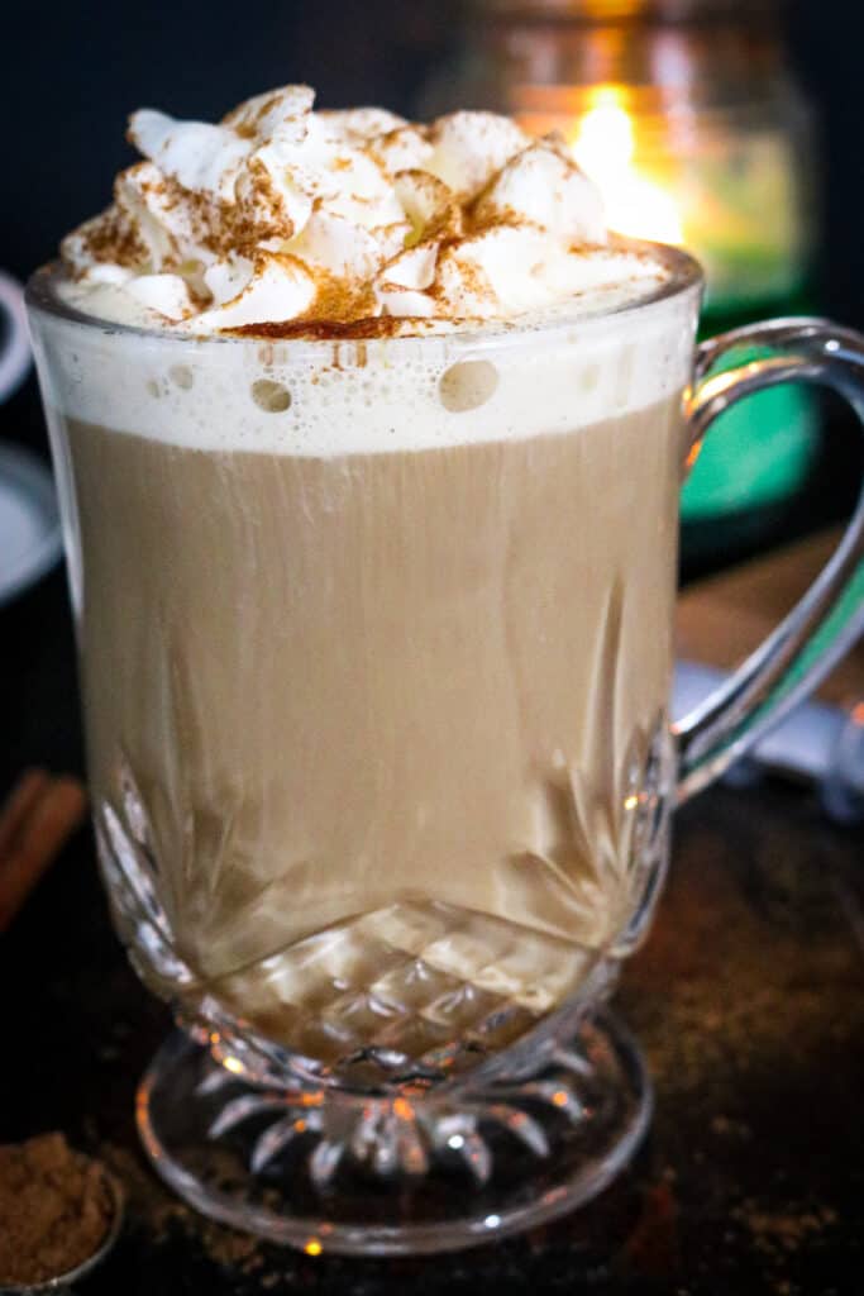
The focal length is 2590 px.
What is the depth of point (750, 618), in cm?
46.6
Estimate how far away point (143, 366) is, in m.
0.282
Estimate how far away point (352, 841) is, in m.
0.297
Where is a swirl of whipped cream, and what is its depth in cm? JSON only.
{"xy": [340, 220], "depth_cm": 29.1}
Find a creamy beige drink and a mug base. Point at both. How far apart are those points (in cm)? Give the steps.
Creamy beige drink: at (367, 562), depth ≈ 28.5 cm
Mug base: at (397, 1149), depth ≈ 32.8 cm
Difference across the image ≈ 7.3 cm
Depth difference = 32.8 - 28.5 = 4.3 cm
Distance = √(difference across the image² + depth difference²) = √(7.3² + 4.3²) = 8.5 cm
